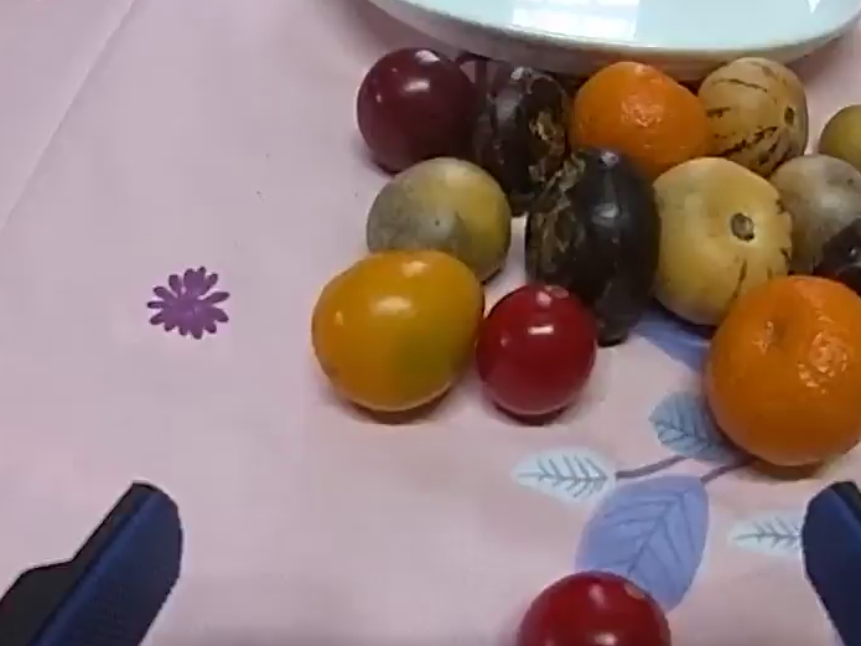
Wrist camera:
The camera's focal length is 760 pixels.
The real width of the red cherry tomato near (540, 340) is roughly 2.9cm.
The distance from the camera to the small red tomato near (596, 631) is 13.3cm.
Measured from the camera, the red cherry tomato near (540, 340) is 17.7cm away.
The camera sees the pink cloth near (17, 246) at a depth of 21.9cm.
